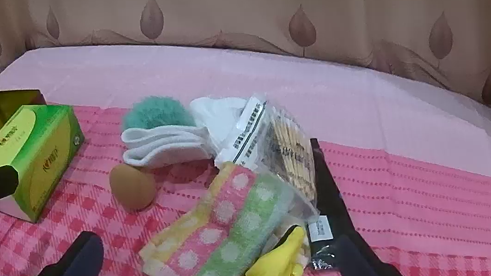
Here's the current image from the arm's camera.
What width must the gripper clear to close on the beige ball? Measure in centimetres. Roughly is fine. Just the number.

5

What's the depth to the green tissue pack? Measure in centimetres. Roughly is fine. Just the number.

26

